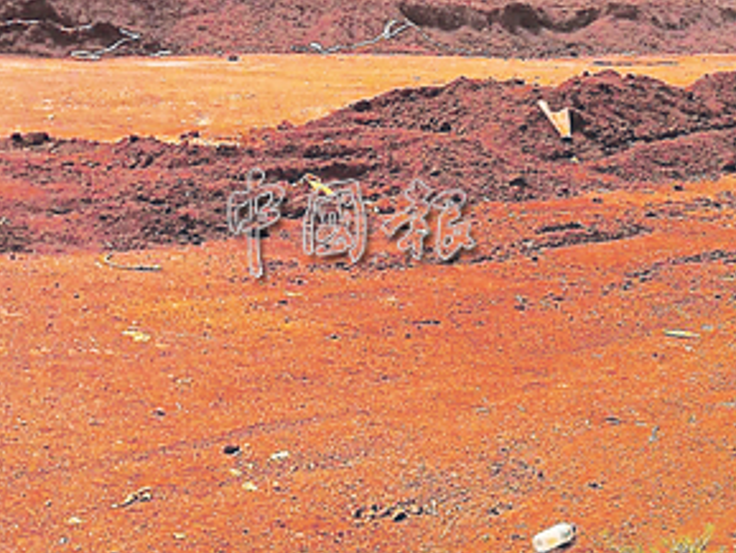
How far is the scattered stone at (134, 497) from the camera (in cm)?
408.6
